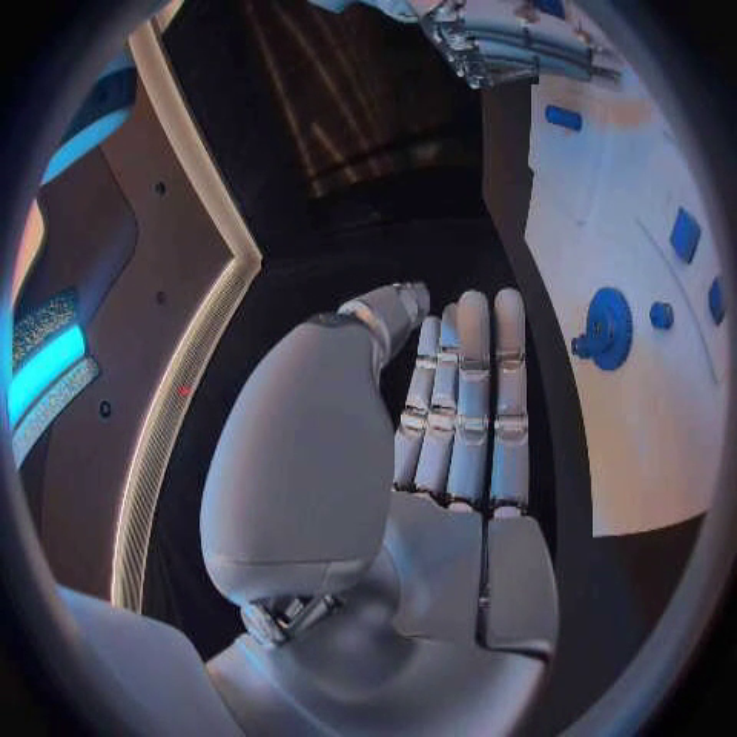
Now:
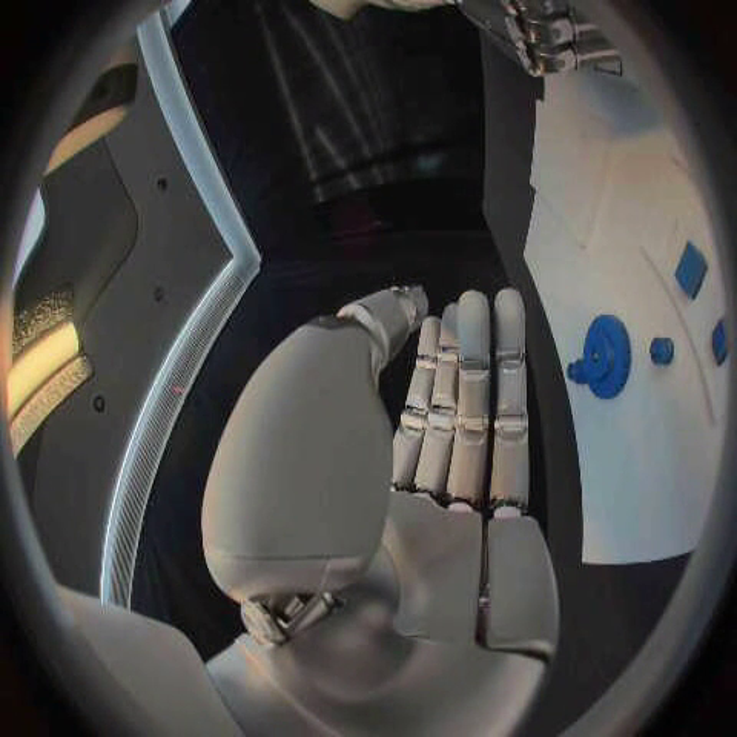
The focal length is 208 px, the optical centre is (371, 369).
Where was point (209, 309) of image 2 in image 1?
[212, 310]
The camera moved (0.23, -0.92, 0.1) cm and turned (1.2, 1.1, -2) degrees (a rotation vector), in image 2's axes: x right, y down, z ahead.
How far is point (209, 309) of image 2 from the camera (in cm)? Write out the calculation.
Match in image 1: (212, 310)
Lens distortion: too large to triangulate
Depth ≈ 122.6 cm
